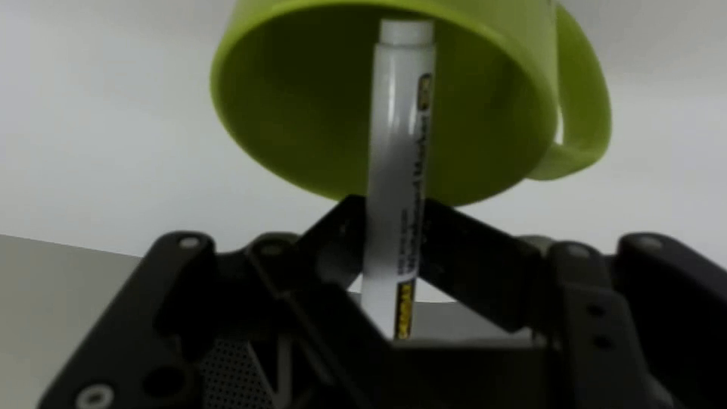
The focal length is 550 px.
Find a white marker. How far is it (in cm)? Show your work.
Location: (401, 136)
Endpoints: (367, 177), (423, 181)
Size in pixels = √((423 - 367)² + (181 - 177)²) = 56 px
Actual size ≈ 1.4 cm
Depth = focal length × actual size / size in pixels = 550 × 1.4 / 56 = 13.8 cm
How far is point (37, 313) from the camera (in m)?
0.878
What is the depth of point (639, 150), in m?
0.269
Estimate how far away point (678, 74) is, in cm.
22.6
